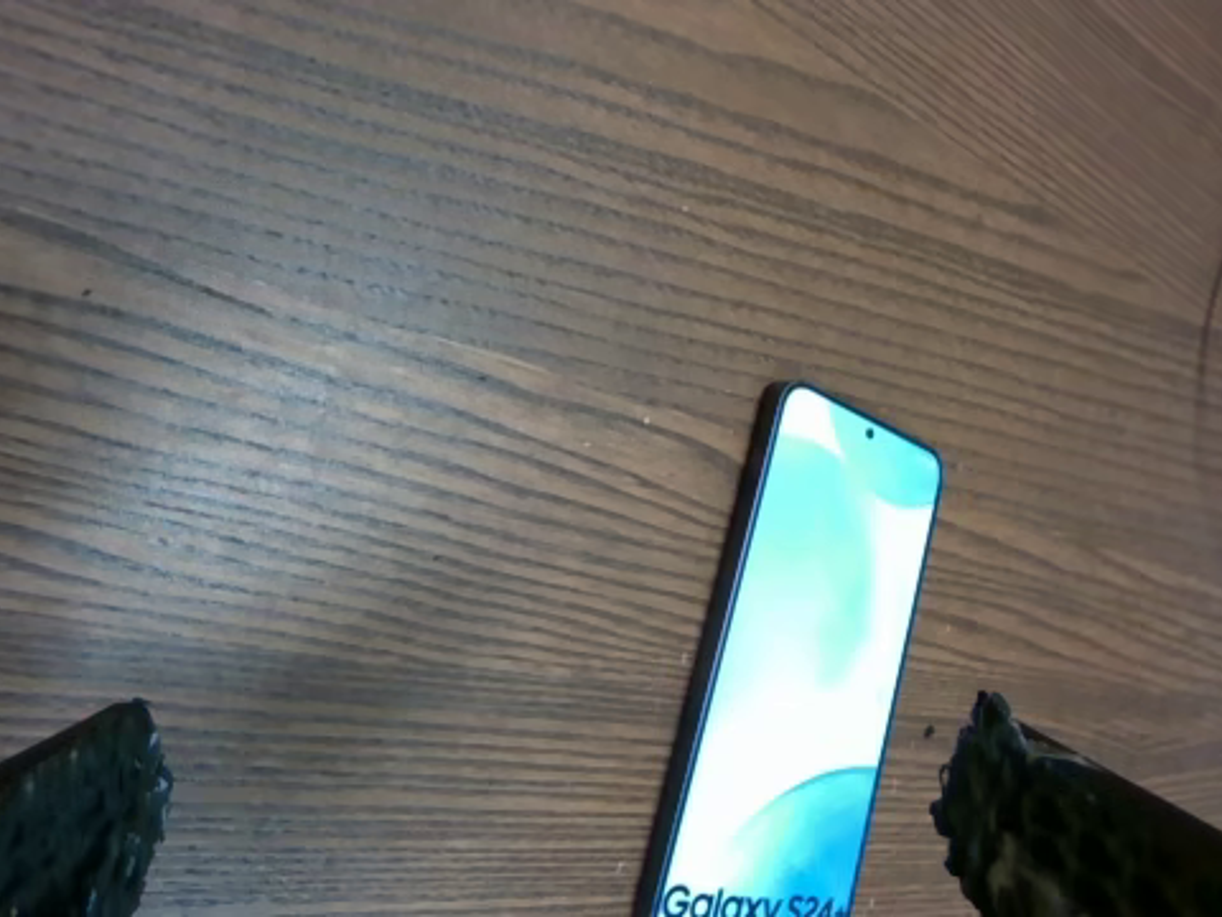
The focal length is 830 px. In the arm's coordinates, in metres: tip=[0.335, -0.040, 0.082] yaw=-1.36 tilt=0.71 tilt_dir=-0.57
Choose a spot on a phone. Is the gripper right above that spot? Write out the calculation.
Phone: at (759, 831)
Spot straight below the gripper: (338, 626)
Offset right in the picture ~ 0.113 m
Offset up in the picture ~ -0.064 m
Picture right, in the arm's axes = (cos(yaw), sin(yaw)) = (cos(-1.36), sin(-1.36)) = (0.209, -0.978)
Picture up, in the arm's axes = (-sin(yaw), cos(yaw)) = (0.978, 0.209)
Move = offset right * picture right + offset up * picture up = 0.113 * (0.209, -0.978) + (-0.064) * (0.978, 0.209) = (-0.039, -0.124) m
Target = tip + move = (0.335, -0.040) + (-0.039, -0.124) = (0.296, -0.164) m
Distance to move = sqrt((-0.039)**2 + (-0.124)**2) = 0.130 m
Lined up (within 0.02 m)? 0.130 >= 0.02, so no
